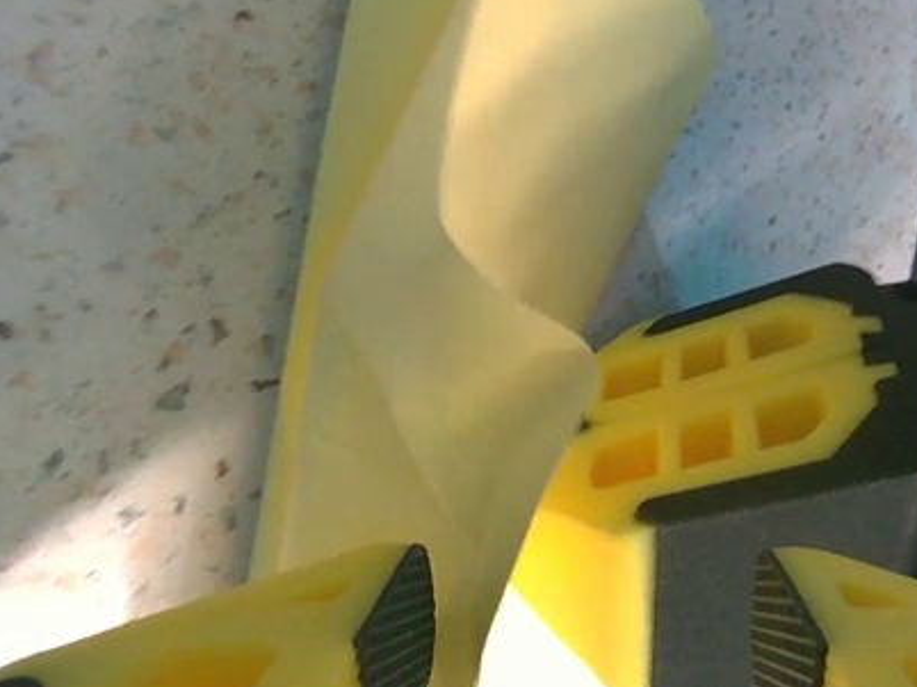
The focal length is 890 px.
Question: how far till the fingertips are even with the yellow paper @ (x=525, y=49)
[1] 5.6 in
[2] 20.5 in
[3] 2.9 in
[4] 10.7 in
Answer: [3]

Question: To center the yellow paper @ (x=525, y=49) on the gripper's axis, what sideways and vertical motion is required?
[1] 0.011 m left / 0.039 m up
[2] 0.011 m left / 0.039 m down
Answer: [1]

